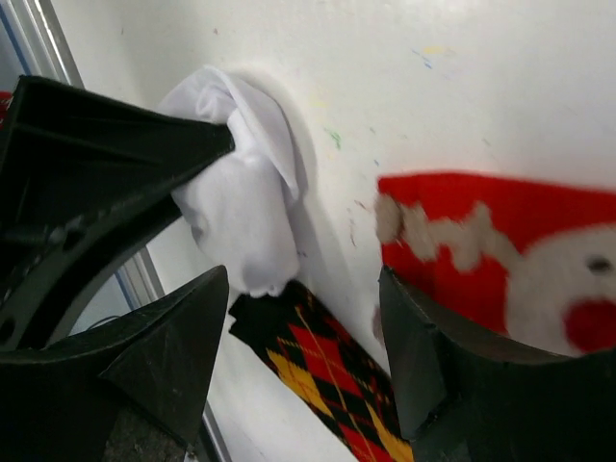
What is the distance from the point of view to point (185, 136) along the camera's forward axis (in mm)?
165

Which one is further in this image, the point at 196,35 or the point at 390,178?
the point at 196,35

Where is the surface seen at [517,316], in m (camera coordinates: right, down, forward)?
(0.070, 0.030, 0.130)

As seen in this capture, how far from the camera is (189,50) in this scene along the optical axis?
0.191m

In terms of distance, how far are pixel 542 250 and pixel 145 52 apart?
221 millimetres

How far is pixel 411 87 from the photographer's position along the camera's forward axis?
13.1 centimetres

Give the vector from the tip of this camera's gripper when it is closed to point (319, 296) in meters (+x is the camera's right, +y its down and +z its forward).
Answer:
(0.007, 0.019, 0.060)

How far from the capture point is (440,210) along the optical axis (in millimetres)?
131

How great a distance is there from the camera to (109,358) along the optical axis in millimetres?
67

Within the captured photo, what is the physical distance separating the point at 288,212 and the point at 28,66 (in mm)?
278

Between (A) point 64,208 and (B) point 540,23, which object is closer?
(B) point 540,23

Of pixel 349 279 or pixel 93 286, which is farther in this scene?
pixel 349 279

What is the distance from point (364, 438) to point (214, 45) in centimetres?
22.9

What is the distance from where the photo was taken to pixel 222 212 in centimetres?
16.1

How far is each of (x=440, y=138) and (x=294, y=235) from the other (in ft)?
0.310

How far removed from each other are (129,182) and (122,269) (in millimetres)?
253

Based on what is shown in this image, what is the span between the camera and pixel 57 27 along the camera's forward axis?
261mm

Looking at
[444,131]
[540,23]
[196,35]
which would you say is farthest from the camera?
[196,35]

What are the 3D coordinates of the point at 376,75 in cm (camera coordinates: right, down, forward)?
(2.2, -5.6, 13.7)

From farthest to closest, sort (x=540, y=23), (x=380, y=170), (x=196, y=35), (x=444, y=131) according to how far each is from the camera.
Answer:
(x=196, y=35) → (x=380, y=170) → (x=444, y=131) → (x=540, y=23)

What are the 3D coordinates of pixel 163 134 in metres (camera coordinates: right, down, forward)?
(-0.066, -0.041, 0.162)

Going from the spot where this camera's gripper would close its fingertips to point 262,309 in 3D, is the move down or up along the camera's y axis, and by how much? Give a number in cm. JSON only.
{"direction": "down", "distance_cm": 2.8}

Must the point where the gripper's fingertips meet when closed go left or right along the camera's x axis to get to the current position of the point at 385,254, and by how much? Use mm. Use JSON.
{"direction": "right", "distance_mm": 34}

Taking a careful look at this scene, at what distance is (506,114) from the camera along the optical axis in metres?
0.117

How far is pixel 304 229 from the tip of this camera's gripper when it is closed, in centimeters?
4.8

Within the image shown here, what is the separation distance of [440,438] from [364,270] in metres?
0.107

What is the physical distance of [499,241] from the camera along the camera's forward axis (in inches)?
4.86
